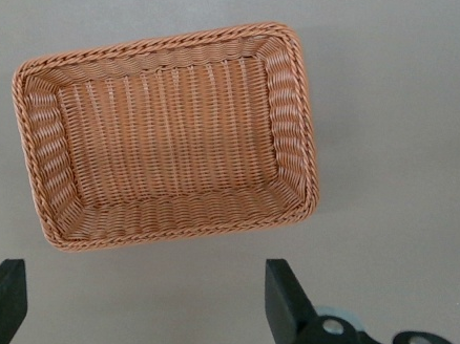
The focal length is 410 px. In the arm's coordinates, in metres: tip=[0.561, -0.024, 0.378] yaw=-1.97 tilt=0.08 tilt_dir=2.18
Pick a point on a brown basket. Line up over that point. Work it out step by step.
Brown basket: at (170, 136)
Going straight down, the gripper lands at: (177, 116)
Error right in the image ≈ -0.009 m
Error up in the image ≈ -0.028 m
Image right, in the arm's axes = (cos(yaw), sin(yaw)) = (cos(-1.97), sin(-1.97)) = (-0.389, -0.921)
Image up, in the arm's axes = (-sin(yaw), cos(yaw)) = (0.921, -0.389)
Move = error right × image right + error up × image up = -0.009 × (-0.389, -0.921) + (-0.028) × (0.921, -0.389) = (-0.022, 0.019) m
Target = tip + move = (0.561, -0.024) + (-0.022, 0.019) = (0.539, -0.005) m
Distance to move = √((-0.022)² + 0.019²) = 0.029 m
Lined up before moving (within 0.02 m)? 0.029 ≥ 0.02, so no
